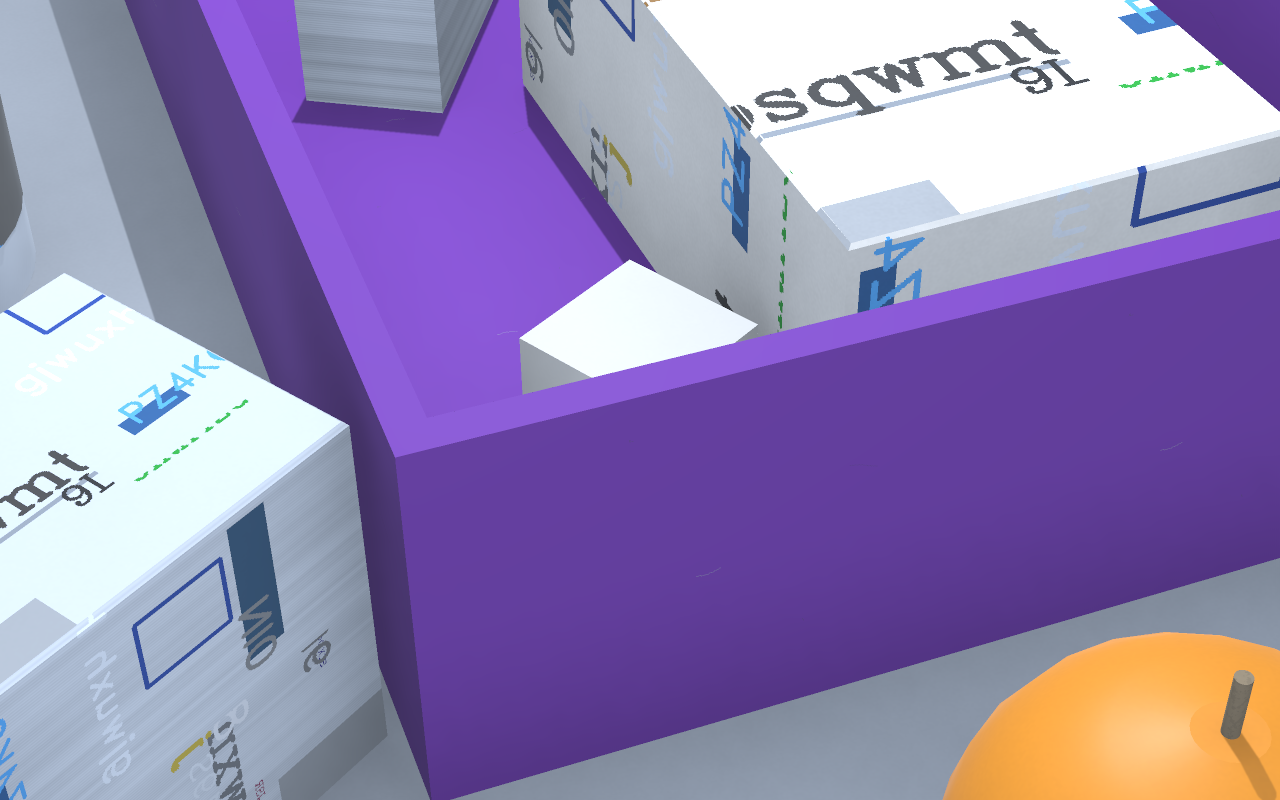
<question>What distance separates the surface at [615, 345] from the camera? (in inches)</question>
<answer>Around 15.3 inches</answer>
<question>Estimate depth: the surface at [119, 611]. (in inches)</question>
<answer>Around 11.5 inches</answer>
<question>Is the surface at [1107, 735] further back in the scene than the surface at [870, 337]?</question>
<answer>No</answer>
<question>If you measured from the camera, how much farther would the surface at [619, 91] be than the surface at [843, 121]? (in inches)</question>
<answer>Around 2.3 inches</answer>
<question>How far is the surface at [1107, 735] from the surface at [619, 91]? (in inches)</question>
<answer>Around 8.1 inches</answer>
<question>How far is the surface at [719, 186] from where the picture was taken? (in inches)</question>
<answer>Around 16.0 inches</answer>
